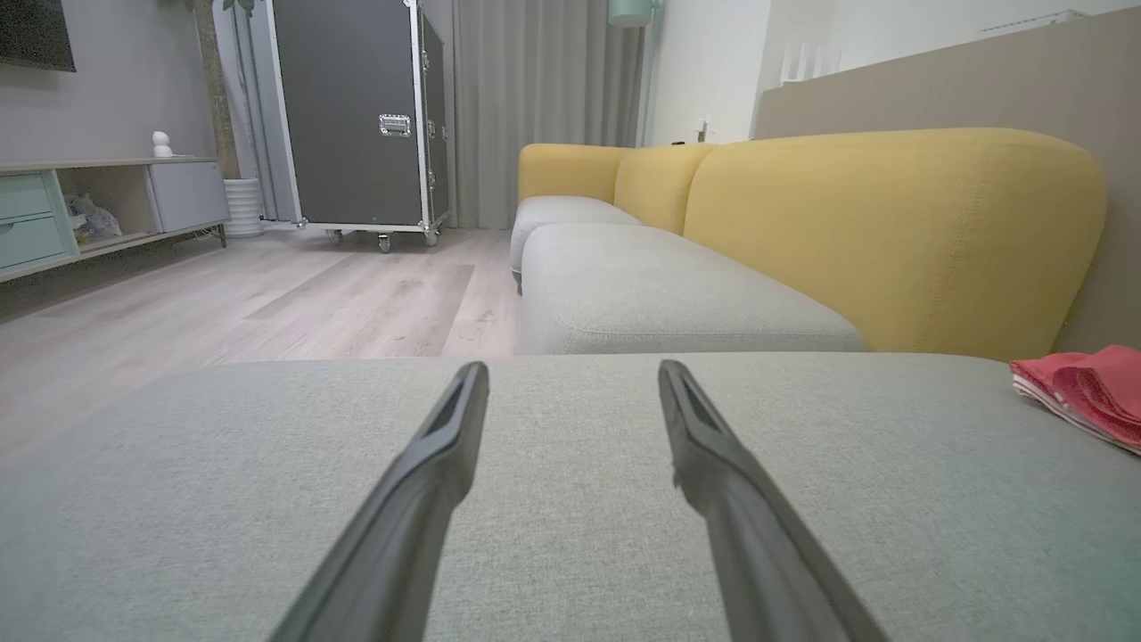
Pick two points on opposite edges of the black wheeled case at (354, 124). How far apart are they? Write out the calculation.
True span ≈ 72.8 cm
Endpoints: (288, 127), (432, 121)
Span in the image = √((432 - 288)² + (127 - 121)²) = 144 px
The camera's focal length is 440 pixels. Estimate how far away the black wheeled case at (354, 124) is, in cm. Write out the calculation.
Depth = focal length · true span / span in the image = 440 · 72.8 / 144 = 222.4 cm
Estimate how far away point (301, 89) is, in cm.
212.9
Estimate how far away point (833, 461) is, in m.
0.299
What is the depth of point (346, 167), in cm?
229.4
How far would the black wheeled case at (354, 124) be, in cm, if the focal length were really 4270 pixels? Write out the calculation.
Depth = focal length · true span / span in the image = 4270 · 72.8 / 144 = 2158.7 cm
